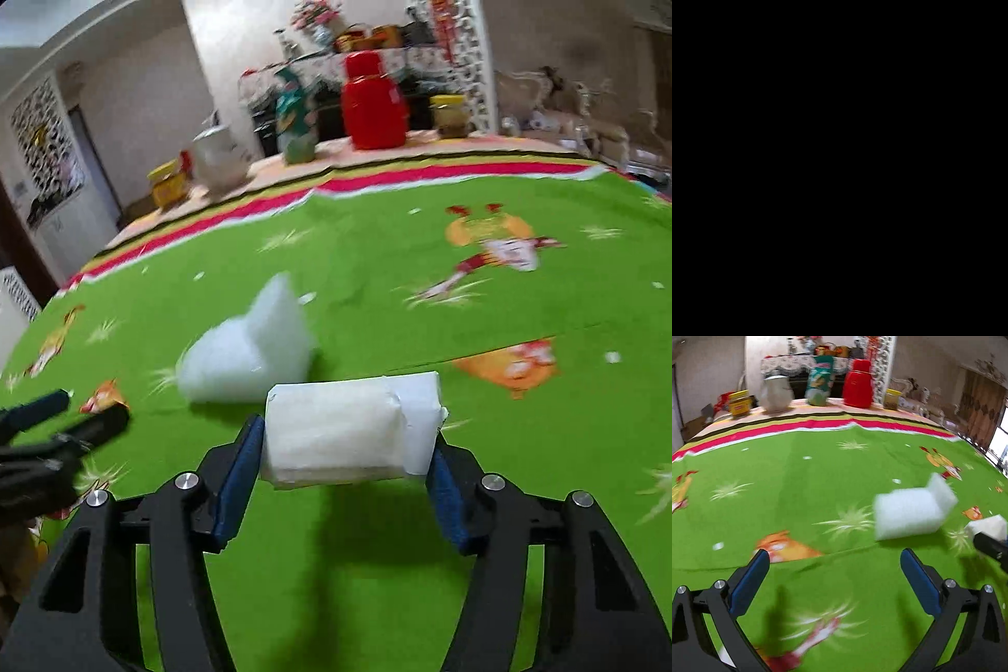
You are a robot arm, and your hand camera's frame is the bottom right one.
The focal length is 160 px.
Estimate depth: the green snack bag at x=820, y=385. roughly 50 centimetres
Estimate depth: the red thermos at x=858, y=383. roughly 53 centimetres
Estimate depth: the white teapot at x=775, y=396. roughly 42 centimetres
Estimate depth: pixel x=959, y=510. roughly 22 centimetres
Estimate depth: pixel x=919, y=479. roughly 26 centimetres
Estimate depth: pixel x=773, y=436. roughly 33 centimetres
